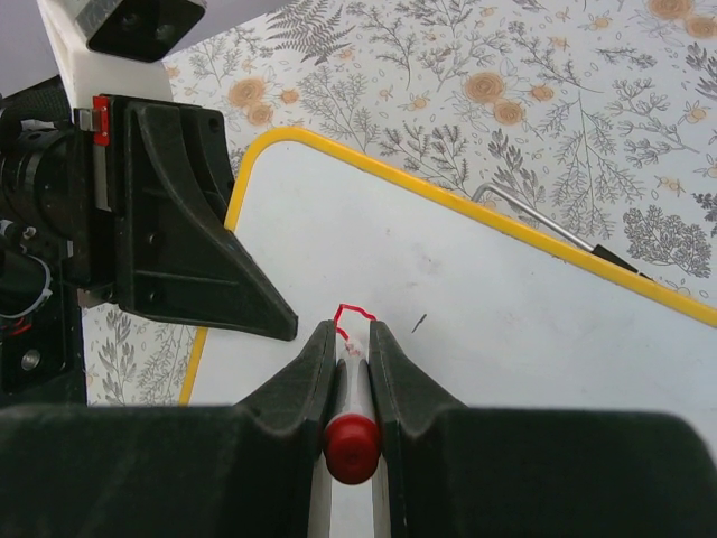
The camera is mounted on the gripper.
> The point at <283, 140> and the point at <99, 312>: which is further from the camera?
The point at <99, 312>
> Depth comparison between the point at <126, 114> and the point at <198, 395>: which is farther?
The point at <198, 395>
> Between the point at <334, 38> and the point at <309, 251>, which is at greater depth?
The point at <334, 38>
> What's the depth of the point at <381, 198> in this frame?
7.3in
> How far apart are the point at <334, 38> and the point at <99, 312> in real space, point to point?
15.6in
